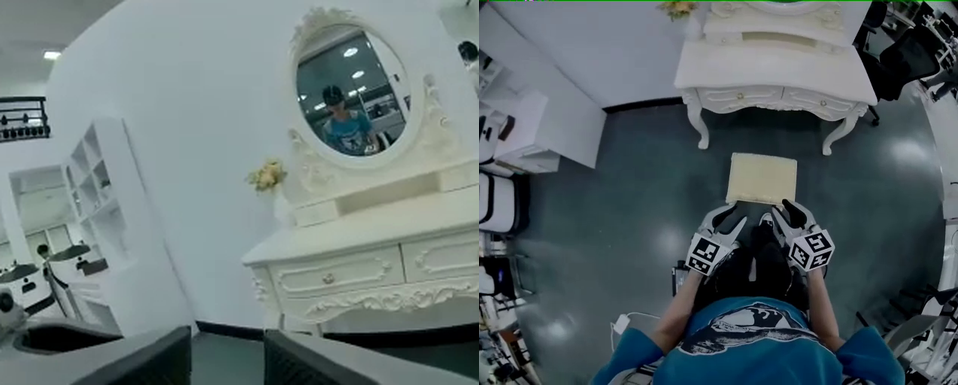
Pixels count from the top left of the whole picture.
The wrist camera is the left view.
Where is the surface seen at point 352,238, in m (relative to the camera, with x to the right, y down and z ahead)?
(0.306, 0.117, 0.567)

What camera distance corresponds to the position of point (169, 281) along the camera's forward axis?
157.9 centimetres

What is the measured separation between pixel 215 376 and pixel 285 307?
89.8 centimetres

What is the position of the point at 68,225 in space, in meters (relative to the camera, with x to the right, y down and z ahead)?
(-3.982, 0.650, 4.413)

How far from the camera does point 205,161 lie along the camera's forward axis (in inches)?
50.73

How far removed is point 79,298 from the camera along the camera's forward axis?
64.72 inches

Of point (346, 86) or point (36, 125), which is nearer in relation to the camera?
point (346, 86)

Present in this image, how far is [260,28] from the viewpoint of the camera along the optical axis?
0.987 meters

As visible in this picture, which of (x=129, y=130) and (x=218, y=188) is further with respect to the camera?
(x=129, y=130)

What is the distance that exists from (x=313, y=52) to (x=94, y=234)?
213.7cm

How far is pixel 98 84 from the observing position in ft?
5.906

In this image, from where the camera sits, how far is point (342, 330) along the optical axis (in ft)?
3.299

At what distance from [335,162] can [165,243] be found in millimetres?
1306

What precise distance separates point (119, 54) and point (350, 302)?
2181 millimetres

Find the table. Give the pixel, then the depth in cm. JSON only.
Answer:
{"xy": [420, 244], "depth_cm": 45.9}

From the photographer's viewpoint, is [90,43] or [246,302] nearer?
[246,302]

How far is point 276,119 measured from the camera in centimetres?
102.9

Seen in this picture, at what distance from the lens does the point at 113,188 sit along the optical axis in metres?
1.470
